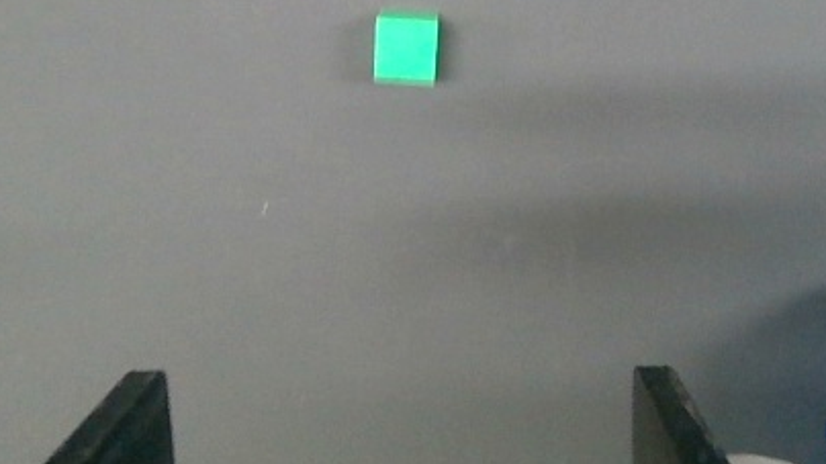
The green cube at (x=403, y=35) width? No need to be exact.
About 4 cm.
